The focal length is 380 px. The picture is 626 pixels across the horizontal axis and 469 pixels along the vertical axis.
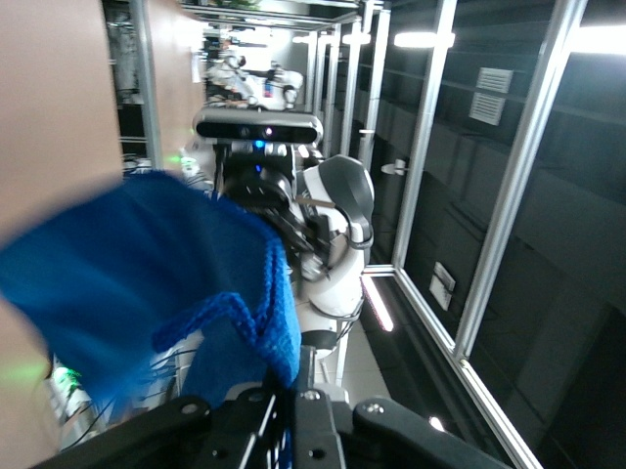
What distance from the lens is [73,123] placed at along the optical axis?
1.014m

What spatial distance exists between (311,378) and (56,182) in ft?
3.358

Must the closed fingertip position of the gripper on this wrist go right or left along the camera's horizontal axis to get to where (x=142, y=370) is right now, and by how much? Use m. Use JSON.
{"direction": "left", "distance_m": 0.066}

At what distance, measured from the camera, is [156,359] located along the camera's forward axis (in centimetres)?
16.5

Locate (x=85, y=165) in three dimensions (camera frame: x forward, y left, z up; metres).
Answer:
(1.089, 0.668, 0.212)

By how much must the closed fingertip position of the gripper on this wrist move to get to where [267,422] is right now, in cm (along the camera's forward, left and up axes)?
(-5.3, 0.4, 0.8)

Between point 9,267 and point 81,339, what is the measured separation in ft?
0.150

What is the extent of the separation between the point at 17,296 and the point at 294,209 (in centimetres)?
18.6

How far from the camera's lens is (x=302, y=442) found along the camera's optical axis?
0.299ft

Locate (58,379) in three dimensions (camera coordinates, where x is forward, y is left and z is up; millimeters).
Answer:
(889, 610, -334)

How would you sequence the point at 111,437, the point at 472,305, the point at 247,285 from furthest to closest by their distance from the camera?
the point at 472,305
the point at 247,285
the point at 111,437

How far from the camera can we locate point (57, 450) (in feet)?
2.966

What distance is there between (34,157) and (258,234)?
89.9cm

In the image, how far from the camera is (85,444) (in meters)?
0.097

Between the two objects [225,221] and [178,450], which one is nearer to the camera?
[178,450]

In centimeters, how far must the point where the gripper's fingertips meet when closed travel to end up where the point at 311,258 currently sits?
18.0

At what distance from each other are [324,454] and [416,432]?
1.12 inches

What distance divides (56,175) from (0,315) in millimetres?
371

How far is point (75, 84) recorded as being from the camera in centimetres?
103.1

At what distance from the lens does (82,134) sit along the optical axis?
3.509 ft

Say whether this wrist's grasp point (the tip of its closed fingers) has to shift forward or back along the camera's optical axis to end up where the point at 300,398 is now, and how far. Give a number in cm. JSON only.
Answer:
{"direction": "back", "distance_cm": 4.6}

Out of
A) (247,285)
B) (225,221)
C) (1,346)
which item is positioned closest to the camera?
(247,285)

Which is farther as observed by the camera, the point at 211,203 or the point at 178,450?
the point at 211,203

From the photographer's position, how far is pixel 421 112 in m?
1.492

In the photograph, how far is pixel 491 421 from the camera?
3.522 ft

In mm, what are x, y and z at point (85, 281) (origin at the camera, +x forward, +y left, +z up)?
(170, 104, -20)

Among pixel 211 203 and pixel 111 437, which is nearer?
pixel 111 437
